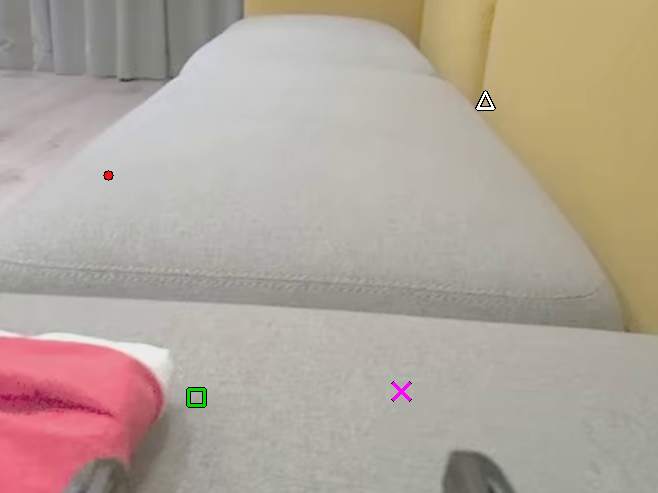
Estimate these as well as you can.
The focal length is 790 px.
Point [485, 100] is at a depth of 61.6 in.
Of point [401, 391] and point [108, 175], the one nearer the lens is point [401, 391].
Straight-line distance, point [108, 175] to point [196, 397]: 19.2 in.
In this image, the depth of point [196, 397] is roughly 13.4 in.
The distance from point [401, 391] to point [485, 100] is 49.9 in.
